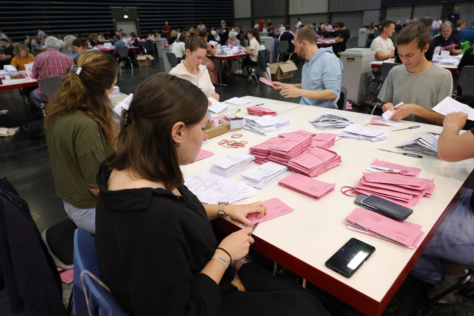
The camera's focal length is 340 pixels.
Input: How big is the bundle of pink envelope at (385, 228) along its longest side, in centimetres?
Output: It's 22.4 cm long.
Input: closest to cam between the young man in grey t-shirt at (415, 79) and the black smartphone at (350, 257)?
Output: The black smartphone is closer to the camera.
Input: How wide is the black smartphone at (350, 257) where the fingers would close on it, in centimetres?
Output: I'd put it at 7.1 cm.
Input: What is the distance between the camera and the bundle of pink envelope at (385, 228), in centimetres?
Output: Roughly 99.4 cm.
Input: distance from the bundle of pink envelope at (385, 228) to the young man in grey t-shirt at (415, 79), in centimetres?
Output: ~123.0 cm
